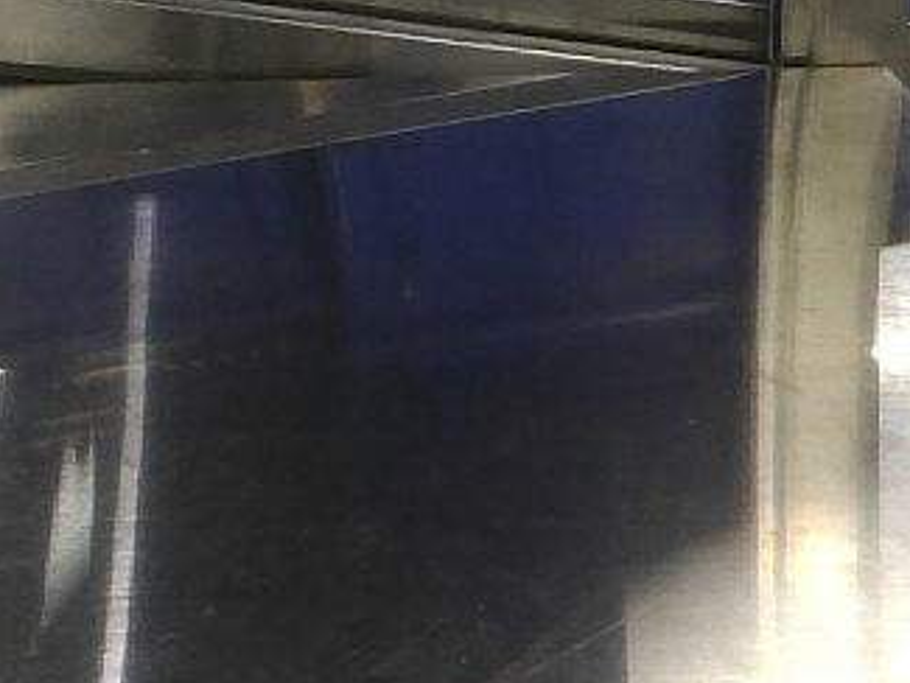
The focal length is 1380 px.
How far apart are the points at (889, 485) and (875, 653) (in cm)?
6.7
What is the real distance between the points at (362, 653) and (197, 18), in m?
0.495
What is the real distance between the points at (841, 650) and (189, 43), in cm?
52.8
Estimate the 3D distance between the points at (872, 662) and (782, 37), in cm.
48.4
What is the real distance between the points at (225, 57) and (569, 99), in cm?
18.8
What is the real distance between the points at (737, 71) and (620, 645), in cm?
51.0
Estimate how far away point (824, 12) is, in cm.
70.0
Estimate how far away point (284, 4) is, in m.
0.741
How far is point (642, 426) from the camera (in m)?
0.379
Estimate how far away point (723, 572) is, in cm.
31.5
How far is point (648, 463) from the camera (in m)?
0.362
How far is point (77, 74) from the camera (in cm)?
71.2
